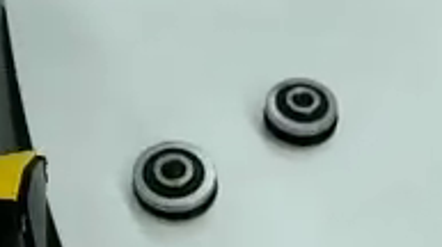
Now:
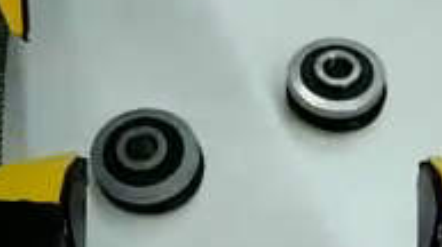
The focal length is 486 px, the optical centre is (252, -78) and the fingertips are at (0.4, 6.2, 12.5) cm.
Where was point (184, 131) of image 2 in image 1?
[201, 155]
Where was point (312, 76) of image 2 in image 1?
[284, 106]
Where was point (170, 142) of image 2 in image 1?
[194, 165]
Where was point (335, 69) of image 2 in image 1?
[301, 100]
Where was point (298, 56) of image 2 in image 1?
[272, 91]
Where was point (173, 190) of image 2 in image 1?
[197, 201]
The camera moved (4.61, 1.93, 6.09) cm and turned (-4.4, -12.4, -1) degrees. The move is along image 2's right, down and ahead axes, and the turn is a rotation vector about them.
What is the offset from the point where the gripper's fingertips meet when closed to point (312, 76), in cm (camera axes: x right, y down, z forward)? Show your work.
Match in image 1: (284, 106)
Lens distortion: significant, but it mostly cancels in the depth
Corrected for the turn = (284, 106) rotated by (4.4, 12.4, 1) degrees = (388, 72)
Disparity in x = 388 − 312 = 76 px
Pixels from centre = 388 − 252 = 136 px
Depth = (focal length × move right − pixels from centre × move ahead) / disparity = (486 × 4.61 − 136 × 6.09) / 76 = (2240.46 − 828.24) / 76 = 1412.22 / 76 = 18.6 cm
Right of the camera ≈ 2.4 cm
Down from the camera ≈ 6.2 cm
From the fingertips = (right, down, depth) − fingertips = (2.4, 6.2, 18.6) − (0.4, 6.2, 12.5) = (2.0, 0.0, 6.1) cm
Between the fingers? no
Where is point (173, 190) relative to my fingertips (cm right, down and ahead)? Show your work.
Match in image 1: (197, 201)
Lens distortion: significant, but it mostly cancels in the depth
Corrected for the turn = (197, 201) rotated by (4.4, 12.4, 1) degrees = (298, 153)
Disparity in x = 298 − 173 = 125 px
Pixels from centre = 298 − 252 = 46 px
Depth = (focal length × move right − pixels from centre × move ahead) / disparity = (486 × 4.61 − 46 × 6.09) / 125 = (2240.46 − 280.14) / 125 = 1960.32 / 125 = 15.7 cm
Right of the camera ≈ -2.9 cm
Down from the camera ≈ 9.8 cm
From the fingertips = (right, down, depth) − fingertips = (-2.9, 9.8, 15.7) − (0.4, 6.2, 12.5) = (-3.3, 3.6, 3.2) cm
Between the fingers? no
